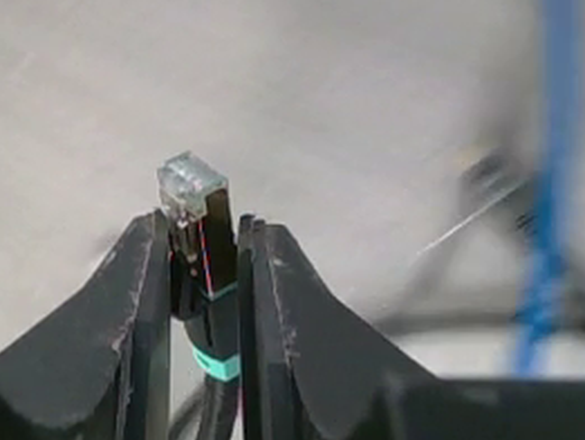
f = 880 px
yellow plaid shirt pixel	Not in this picture.
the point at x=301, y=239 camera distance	0.321 meters.
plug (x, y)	x=193, y=189
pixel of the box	No box in this image.
